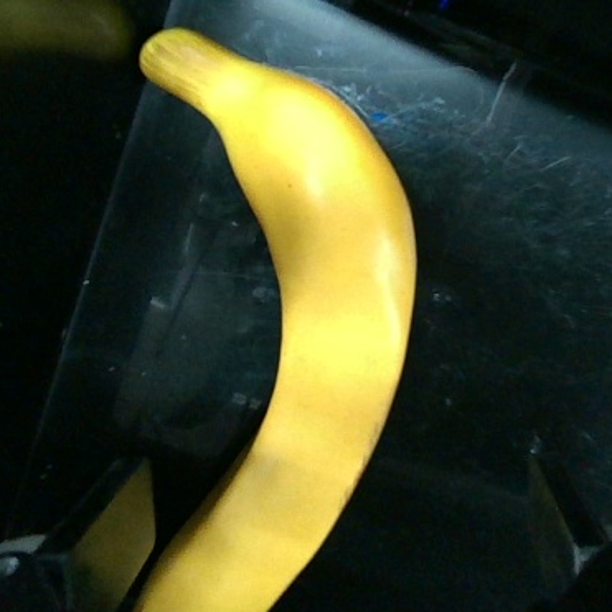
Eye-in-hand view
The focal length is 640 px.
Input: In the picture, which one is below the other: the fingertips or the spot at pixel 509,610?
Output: the spot at pixel 509,610
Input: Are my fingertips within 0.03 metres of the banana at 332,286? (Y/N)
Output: N
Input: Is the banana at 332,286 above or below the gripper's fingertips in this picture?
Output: above
